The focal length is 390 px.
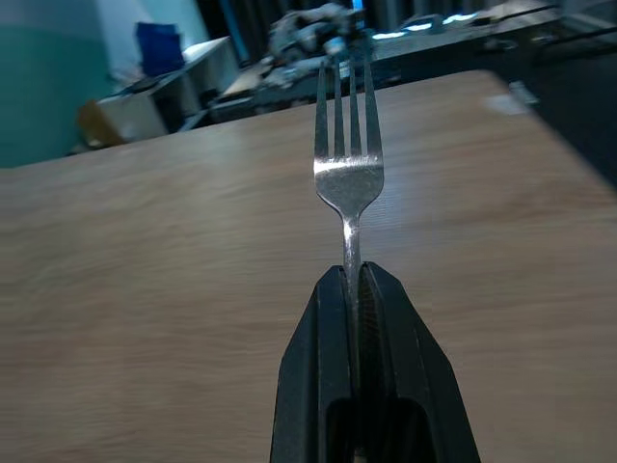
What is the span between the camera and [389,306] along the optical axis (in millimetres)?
83

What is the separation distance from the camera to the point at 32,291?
0.311 metres

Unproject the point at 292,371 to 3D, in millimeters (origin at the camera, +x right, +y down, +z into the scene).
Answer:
(-4, 27, 71)

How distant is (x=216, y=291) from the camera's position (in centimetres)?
25.5

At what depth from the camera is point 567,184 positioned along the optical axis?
26.3 cm

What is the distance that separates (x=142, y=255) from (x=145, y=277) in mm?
34

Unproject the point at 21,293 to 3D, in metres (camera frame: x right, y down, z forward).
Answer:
(-0.235, 0.057, 0.312)

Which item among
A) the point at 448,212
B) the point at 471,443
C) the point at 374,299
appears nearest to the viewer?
the point at 471,443

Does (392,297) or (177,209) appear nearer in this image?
(392,297)

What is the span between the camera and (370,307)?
0.085m

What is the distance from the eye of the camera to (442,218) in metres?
0.262

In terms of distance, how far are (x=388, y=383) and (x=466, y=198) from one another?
0.763 ft

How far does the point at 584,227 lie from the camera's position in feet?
0.743

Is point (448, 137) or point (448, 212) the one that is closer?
point (448, 212)

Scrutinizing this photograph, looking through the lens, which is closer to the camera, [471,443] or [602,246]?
[471,443]

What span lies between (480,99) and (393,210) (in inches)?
8.40

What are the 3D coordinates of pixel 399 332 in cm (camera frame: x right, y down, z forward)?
(1.7, 2.1, 7.6)

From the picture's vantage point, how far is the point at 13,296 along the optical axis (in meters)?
0.311

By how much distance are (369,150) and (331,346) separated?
79 millimetres

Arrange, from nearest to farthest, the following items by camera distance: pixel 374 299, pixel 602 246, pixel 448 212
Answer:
pixel 374 299 → pixel 602 246 → pixel 448 212

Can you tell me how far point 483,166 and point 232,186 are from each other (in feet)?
0.735

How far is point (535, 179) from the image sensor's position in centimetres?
27.6

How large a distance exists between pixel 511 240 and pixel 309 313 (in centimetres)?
18.8
